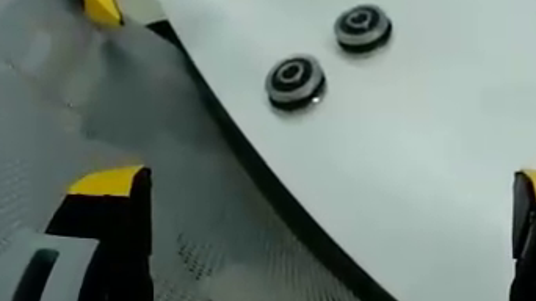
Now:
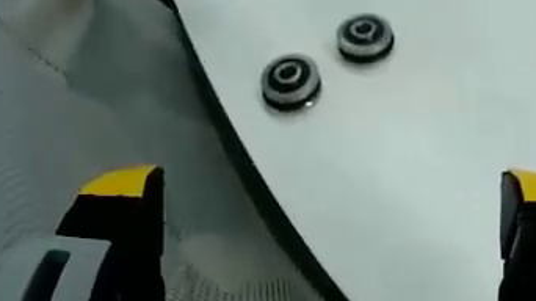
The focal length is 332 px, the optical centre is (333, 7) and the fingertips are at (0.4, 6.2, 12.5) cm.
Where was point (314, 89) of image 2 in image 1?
[318, 85]
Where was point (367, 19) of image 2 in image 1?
[362, 9]
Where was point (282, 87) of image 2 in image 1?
[286, 86]
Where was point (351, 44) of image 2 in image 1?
[349, 35]
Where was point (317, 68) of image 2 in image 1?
[319, 63]
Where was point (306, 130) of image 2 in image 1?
[314, 127]
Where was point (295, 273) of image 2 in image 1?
[326, 279]
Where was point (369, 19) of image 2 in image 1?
[363, 9]
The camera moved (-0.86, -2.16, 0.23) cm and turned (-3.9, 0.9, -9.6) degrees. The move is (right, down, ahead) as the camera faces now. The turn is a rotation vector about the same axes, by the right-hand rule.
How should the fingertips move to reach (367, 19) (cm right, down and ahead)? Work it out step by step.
In image 1: (362, 9)
Lens distortion: small
Corrected for the turn = (362, 9) rotated by (3.9, -0.9, 9.6) degrees = (358, -9)
Disparity in y = -9 - 19 = -28 px
Pixels from centre = -9 - 7 = -16 px
Depth = (focal length * move down - pixels from centre * move ahead) / disparity = (332 * (-2.16) - (-16) * 0.23) / (-28) = (-717.12 - (-3.68)) / (-28) = -713.44 / (-28) = 25.5 cm
Right of the camera = (x - centre x) * depth / focal length = (367 - 333) * 25.5 / 332 = 2.6 cm
Down from the camera = (y - centre y) * depth / focal length = (19 - 7) * 25.5 / 332 = 0.9 cm
From the fingertips = (right, down, depth) - fingertips = (2.6, 0.9, 25.5) - (0.4, 6.2, 12.5) = (2.2, -5.3, 13.0) cm
Between the fingers? no
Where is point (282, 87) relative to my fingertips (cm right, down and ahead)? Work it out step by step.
In image 1: (286, 86)
Lens distortion: small
Corrected for the turn = (286, 86) rotated by (3.9, -0.9, 9.6) degrees = (271, 54)
Disparity in y = 54 - 87 = -33 px
Pixels from centre = 54 - 7 = 47 px
Depth = (focal length * move down - pixels from centre * move ahead) / disparity = (332 * (-2.16) - 47 * 0.23) / (-33) = (-717.12 - 10.81) / (-33) = -727.93 / (-33) = 22.1 cm
Right of the camera = (x - centre x) * depth / focal length = (282 - 333) * 22.1 / 332 = -3.4 cm
Down from the camera = (y - centre y) * depth / focal length = (87 - 7) * 22.1 / 332 = 5.3 cm
From the fingertips = (right, down, depth) - fingertips = (-3.4, 5.3, 22.1) - (0.4, 6.2, 12.5) = (-3.8, -0.9, 9.6) cm
Between the fingers? no
